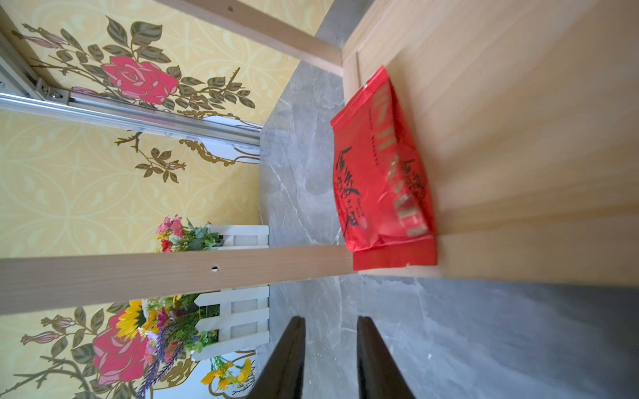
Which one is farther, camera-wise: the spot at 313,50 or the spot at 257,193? spot at 257,193
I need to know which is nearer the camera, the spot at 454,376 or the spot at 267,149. spot at 454,376
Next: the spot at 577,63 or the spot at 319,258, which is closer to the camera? spot at 577,63
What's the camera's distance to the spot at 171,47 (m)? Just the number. 0.358
